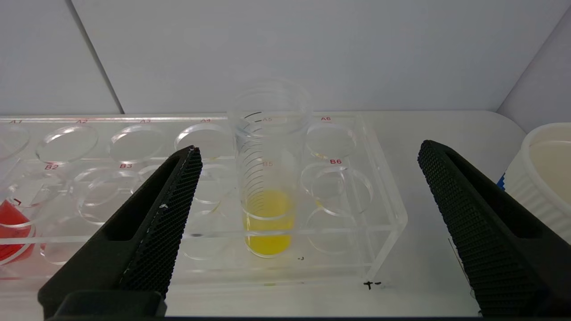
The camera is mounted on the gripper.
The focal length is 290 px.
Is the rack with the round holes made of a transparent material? Yes, it is transparent.
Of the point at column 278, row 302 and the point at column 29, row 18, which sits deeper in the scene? The point at column 29, row 18
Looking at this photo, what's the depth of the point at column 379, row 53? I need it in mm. 262 millimeters
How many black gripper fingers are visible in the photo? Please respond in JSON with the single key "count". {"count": 2}
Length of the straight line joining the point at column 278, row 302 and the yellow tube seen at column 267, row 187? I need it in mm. 72 millimeters
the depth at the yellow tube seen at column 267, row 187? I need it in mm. 163 millimeters
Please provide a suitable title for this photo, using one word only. Laboratory
